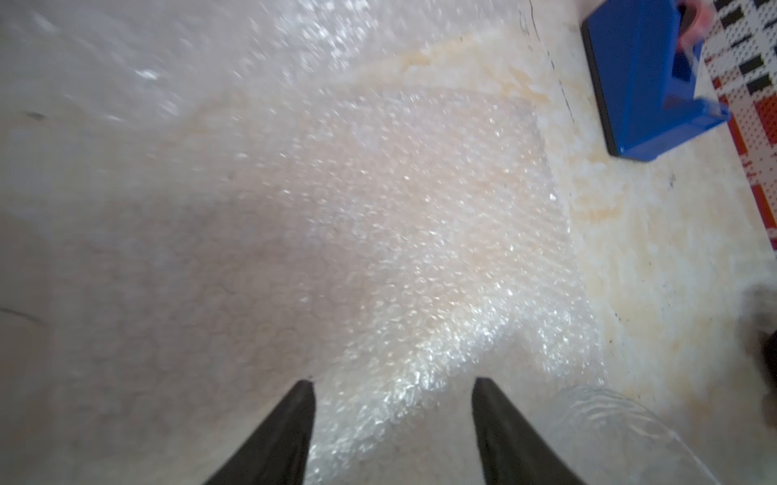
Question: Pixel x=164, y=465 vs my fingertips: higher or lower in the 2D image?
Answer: Lower.

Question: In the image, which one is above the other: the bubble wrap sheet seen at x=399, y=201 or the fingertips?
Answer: The bubble wrap sheet seen at x=399, y=201.

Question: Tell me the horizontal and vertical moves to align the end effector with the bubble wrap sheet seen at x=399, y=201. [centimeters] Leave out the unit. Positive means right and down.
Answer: (0.5, -3.2)

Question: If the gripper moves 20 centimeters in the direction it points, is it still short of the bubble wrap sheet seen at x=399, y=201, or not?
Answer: Nope.

